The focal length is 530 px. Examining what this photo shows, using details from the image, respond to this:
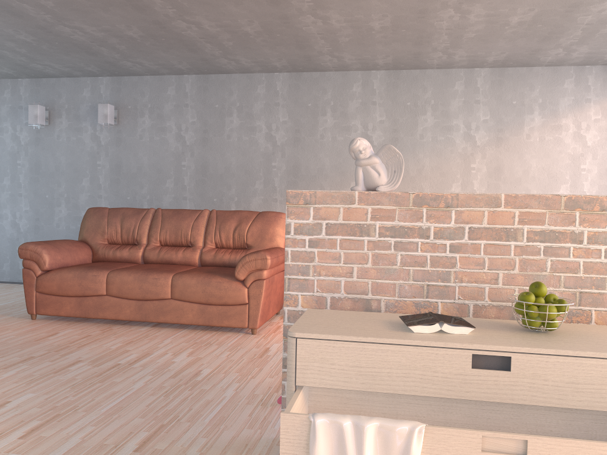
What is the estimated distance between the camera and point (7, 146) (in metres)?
6.35

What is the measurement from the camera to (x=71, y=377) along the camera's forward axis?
117 inches

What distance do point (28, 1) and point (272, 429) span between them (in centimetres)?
354

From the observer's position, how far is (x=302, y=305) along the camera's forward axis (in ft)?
6.68

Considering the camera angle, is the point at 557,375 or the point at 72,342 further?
the point at 72,342

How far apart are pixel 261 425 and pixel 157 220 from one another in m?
3.02

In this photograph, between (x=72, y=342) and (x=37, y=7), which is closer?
(x=72, y=342)

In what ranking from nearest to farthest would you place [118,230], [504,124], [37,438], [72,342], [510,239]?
[510,239], [37,438], [72,342], [118,230], [504,124]

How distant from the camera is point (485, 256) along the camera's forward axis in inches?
75.2

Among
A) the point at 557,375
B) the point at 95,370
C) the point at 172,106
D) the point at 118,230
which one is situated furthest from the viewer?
the point at 172,106

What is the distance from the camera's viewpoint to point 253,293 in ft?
13.3

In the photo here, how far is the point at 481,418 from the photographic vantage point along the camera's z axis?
1623 millimetres

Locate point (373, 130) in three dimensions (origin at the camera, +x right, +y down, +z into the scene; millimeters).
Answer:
(745, -1028, 5576)

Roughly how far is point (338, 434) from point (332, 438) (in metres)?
0.02

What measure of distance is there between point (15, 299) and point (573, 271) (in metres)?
5.25

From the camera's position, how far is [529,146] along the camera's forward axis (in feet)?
17.4

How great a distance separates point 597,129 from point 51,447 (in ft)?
17.4

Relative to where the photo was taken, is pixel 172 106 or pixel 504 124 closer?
pixel 504 124

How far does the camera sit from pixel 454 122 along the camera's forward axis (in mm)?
5427

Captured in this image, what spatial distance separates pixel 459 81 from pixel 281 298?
288 cm

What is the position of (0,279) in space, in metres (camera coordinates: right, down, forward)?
(-3.70, 0.63, 6.42)

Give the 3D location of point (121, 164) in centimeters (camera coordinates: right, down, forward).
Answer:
(-211, -73, 610)

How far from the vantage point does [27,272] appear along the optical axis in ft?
14.4
